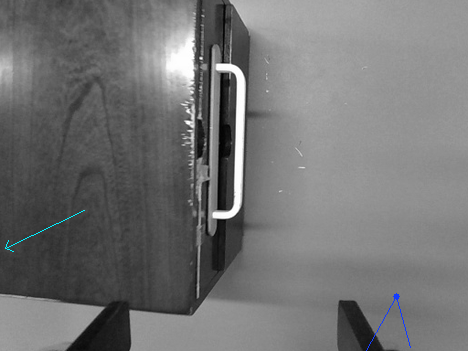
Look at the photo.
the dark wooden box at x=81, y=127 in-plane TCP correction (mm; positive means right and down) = [-162, -93]
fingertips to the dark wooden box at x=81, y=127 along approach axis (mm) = 190
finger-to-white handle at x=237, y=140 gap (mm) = 233
